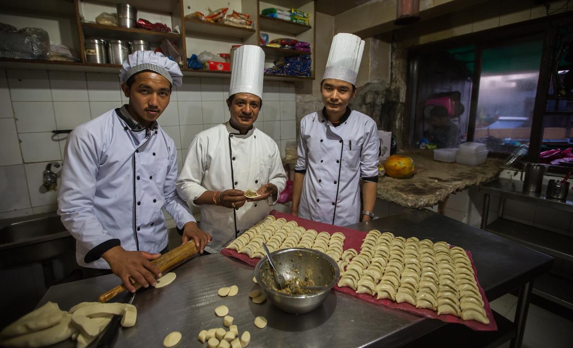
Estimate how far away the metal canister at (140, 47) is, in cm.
258.4
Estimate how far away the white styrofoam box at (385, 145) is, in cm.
363.9
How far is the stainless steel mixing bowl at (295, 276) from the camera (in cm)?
122.3
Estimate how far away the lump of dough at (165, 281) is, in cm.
124.9
